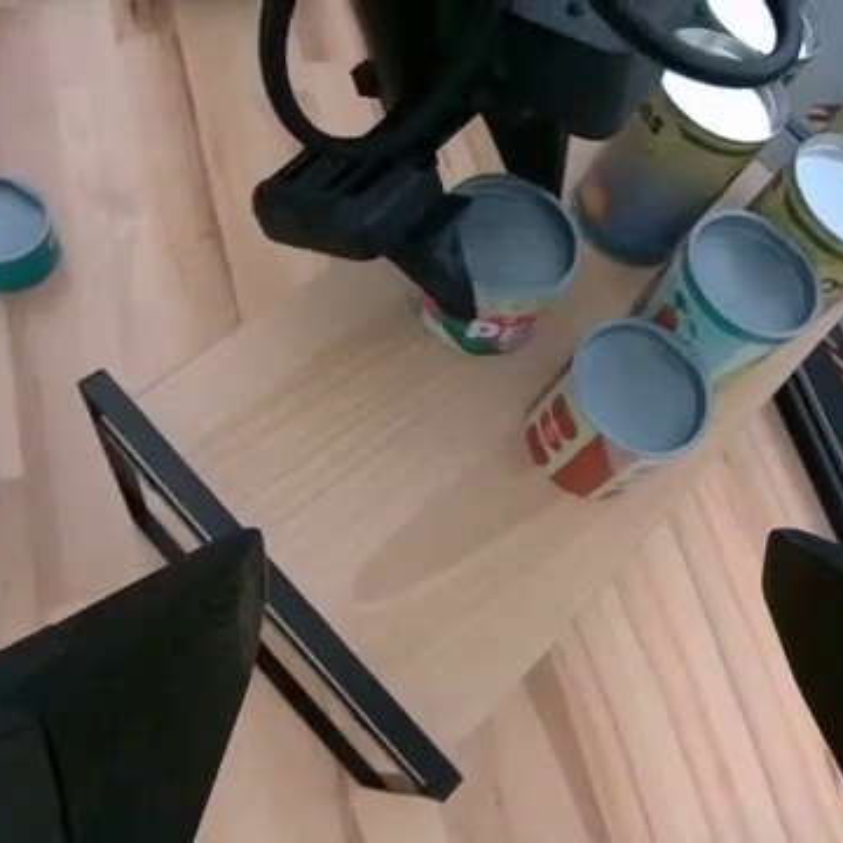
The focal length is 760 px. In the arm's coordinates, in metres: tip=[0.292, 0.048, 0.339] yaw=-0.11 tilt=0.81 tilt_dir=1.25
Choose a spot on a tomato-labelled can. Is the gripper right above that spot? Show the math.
Tomato-labelled can: at (624, 403)
Spot straight below the gripper: (371, 683)
Offset right in the image ≈ 0.097 m
Offset up in the image ≈ 0.112 m
Image right, in the arm's axes = (cos(yaw), sin(yaw)) = (cos(-0.11), sin(-0.11)) = (0.994, -0.110)
Image up, in the arm's axes = (-sin(yaw), cos(yaw)) = (0.110, 0.994)
Move = offset right * image right + offset up * image up = 0.097 * (0.994, -0.110) + 0.112 * (0.110, 0.994) = (0.109, 0.101) m
New position = tip + move = (0.292, 0.048) + (0.109, 0.101) = (0.401, 0.149) m
Length of the move = sqrt(0.109^2 + 0.101^2) = 0.149 m
Lined up (within 0.02 m)? 0.149 >= 0.02, so no
